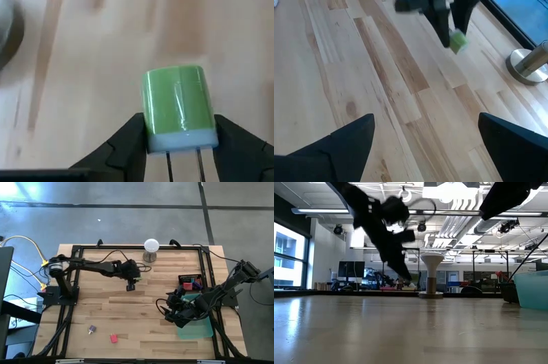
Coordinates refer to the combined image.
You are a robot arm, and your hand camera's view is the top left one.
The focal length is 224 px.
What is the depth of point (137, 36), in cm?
18.9
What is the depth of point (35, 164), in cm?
17.2
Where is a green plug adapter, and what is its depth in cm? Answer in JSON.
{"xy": [178, 107], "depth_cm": 8.1}
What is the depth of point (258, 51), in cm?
17.1
